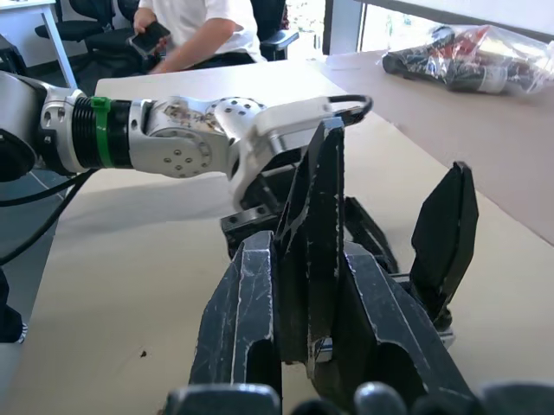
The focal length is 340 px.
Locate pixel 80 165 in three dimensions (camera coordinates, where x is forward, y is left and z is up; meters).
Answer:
(0.265, 0.157, 0.032)

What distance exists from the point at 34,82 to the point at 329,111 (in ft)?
0.75

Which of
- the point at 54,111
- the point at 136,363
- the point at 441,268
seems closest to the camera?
the point at 441,268

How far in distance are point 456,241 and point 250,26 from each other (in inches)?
40.59

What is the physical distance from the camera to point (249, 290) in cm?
6.6

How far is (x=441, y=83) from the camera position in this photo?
0.56m

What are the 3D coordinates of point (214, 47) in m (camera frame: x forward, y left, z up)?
(0.959, 0.186, 0.450)

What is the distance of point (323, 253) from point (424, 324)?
2.3 centimetres

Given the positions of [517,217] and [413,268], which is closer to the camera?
[413,268]

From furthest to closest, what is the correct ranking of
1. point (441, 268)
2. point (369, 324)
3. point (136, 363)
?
1. point (136, 363)
2. point (441, 268)
3. point (369, 324)

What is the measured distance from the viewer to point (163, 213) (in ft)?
1.02

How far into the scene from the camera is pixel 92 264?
0.865 ft

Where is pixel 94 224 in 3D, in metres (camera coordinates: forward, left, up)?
(0.301, 0.165, -0.016)

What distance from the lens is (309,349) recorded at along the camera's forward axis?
0.08 m

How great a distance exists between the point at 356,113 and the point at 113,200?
0.24 m

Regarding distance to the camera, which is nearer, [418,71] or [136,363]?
[136,363]

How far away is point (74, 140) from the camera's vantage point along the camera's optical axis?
0.825 feet

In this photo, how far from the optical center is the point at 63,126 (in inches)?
9.76

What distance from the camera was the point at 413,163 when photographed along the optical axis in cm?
37.3

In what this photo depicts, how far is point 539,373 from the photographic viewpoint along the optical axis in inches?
7.52

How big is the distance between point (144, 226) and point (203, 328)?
0.26 m

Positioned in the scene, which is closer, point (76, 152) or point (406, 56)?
point (76, 152)

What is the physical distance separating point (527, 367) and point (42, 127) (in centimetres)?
35.5
